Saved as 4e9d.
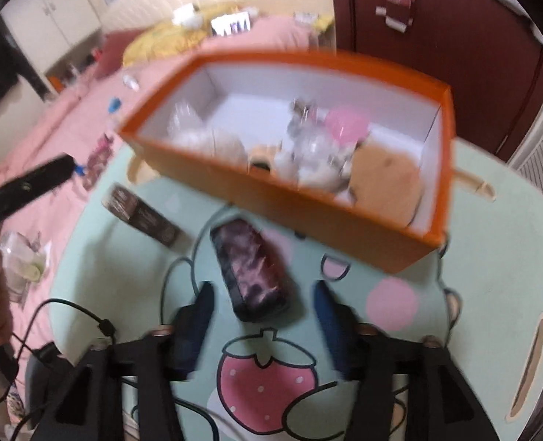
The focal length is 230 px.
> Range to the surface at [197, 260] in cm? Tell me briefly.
Looks like 15.6 centimeters.
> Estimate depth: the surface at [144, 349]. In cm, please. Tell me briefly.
Around 5.9 centimeters.
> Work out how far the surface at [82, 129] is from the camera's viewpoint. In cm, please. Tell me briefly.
55.0 centimeters or so.
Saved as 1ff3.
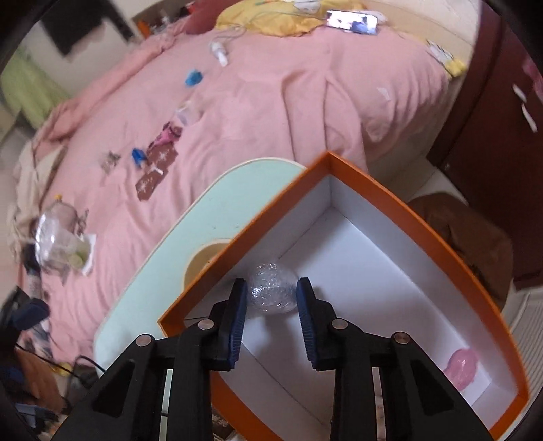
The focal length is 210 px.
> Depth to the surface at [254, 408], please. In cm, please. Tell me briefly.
Roughly 13.1 centimeters from the viewpoint.
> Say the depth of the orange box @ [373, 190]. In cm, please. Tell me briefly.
11.1 centimeters or so.
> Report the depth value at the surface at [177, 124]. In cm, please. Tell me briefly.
42.6 centimeters from the camera.
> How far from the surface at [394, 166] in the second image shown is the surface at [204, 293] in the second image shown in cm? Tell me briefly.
approx 75.1 centimeters
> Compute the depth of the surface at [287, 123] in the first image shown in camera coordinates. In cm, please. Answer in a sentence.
The surface at [287, 123] in the first image shown sits about 19.2 centimeters away.
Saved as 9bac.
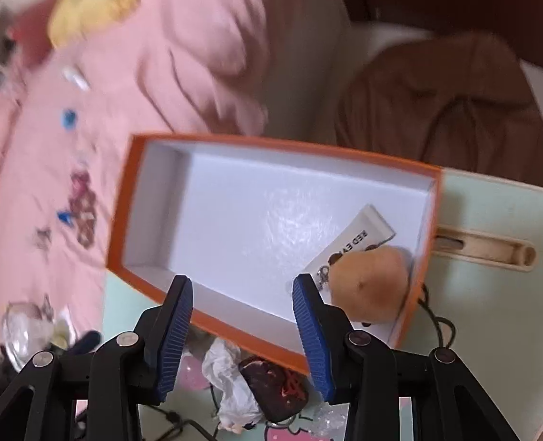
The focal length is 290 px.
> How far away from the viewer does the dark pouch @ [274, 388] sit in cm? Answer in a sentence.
That's 18.6 centimeters.
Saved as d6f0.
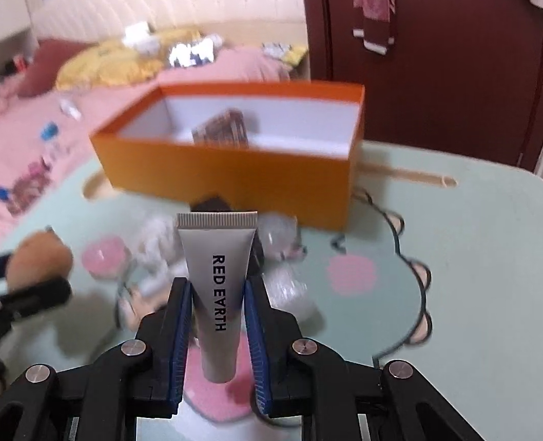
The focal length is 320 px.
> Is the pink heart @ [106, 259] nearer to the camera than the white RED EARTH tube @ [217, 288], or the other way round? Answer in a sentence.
I'd say the white RED EARTH tube.
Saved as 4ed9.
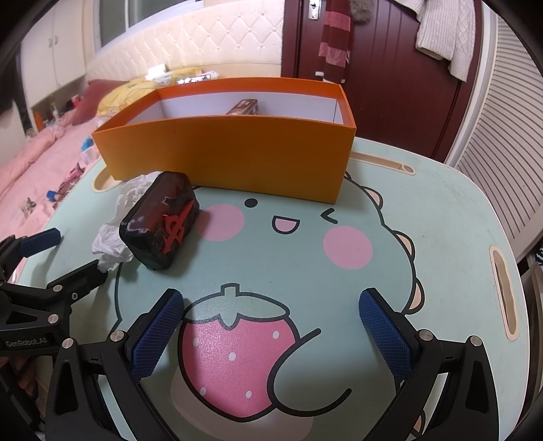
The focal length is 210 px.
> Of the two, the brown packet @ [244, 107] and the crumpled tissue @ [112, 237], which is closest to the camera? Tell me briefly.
Going with the crumpled tissue.
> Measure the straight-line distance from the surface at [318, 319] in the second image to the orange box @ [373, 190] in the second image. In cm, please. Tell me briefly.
roughly 7.9 centimeters
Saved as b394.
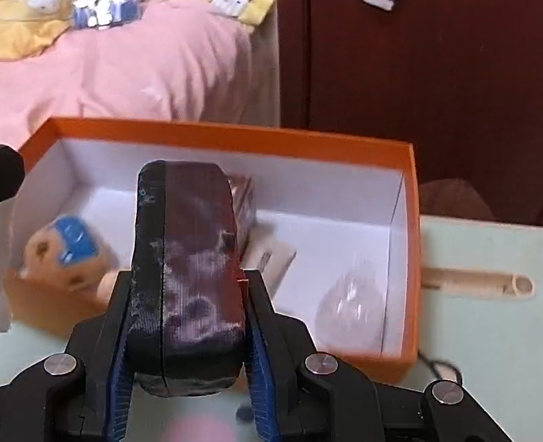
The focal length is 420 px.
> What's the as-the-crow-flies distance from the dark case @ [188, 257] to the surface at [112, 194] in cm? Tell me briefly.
Around 22.3 centimeters.
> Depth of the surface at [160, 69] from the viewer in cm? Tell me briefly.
Close to 61.1 centimeters.
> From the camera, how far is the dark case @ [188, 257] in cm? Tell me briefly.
About 10.0 centimeters.
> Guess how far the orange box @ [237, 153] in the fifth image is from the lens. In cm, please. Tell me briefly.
About 13.9 centimeters.
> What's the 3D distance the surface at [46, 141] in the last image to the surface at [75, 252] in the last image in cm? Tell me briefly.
Looks like 9.1 centimeters.
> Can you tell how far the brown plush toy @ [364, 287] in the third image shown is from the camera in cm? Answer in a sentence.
It's about 17.3 centimeters away.
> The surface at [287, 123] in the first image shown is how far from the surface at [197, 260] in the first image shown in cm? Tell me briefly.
approx 14.0 centimeters
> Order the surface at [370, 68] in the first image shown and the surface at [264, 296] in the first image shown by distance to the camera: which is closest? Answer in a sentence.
It looks like the surface at [264, 296] in the first image shown is nearer.
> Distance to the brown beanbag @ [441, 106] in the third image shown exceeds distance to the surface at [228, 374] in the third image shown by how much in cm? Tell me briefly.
Looks like 27.3 centimeters.
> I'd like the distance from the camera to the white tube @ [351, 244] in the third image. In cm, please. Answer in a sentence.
It's roughly 20.9 centimeters from the lens.
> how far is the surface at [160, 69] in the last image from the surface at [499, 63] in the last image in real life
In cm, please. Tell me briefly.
68.0 centimeters
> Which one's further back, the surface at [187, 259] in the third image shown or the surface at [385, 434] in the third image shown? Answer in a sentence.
The farther one is the surface at [187, 259] in the third image shown.
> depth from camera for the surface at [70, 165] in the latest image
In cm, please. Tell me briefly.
28.9 centimeters.
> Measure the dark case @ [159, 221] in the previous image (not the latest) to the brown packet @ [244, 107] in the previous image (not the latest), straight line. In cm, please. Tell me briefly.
Around 15.1 centimeters, point to point.
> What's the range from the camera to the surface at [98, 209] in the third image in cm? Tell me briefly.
Roughly 46.7 centimeters.
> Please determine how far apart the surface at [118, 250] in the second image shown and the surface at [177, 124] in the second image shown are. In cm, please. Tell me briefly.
Around 31.8 centimeters.
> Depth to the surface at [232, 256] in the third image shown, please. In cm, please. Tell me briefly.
About 25.1 centimeters from the camera.
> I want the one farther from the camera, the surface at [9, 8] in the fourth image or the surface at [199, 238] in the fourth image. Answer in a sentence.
The surface at [9, 8] in the fourth image is the farther one.
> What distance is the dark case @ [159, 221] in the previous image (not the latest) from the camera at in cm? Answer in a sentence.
Its depth is about 10.7 centimeters.
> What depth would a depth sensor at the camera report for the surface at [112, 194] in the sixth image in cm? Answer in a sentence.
That's 29.8 centimeters.
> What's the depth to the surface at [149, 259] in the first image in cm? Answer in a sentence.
That's 16.4 centimeters.
